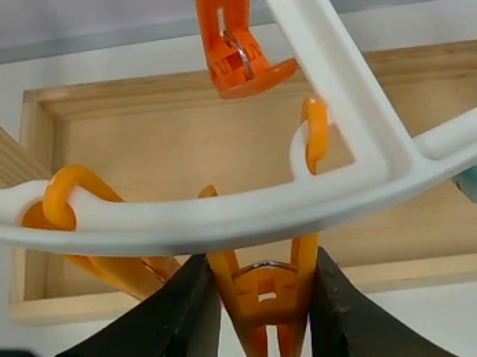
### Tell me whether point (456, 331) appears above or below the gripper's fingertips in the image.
Below

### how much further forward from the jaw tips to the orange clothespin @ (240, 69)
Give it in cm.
6.2 centimeters

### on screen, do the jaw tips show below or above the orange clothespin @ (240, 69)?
Below

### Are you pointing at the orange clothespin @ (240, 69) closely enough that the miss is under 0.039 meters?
Yes

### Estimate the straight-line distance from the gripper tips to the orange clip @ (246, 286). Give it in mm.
25 millimeters

